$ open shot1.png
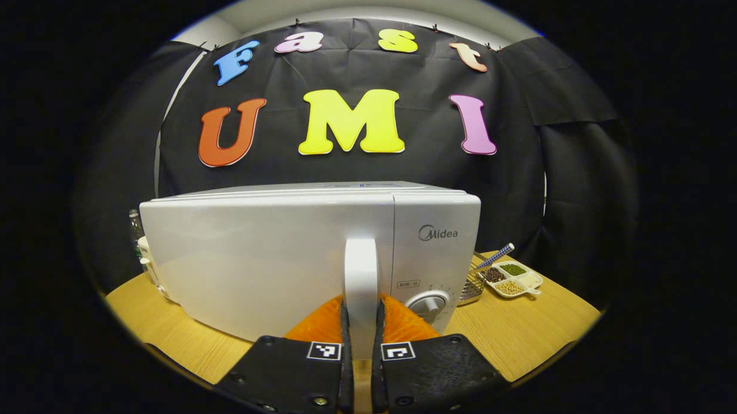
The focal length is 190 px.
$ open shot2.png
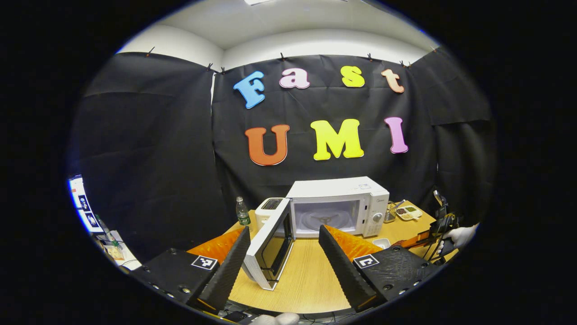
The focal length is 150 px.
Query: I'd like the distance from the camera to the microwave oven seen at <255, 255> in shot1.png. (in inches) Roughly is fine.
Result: 5 in
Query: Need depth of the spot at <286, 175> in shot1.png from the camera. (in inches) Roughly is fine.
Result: 22 in
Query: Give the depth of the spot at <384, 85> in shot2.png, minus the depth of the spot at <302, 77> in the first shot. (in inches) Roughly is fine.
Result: 9 in
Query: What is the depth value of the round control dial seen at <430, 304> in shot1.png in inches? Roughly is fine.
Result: 5 in
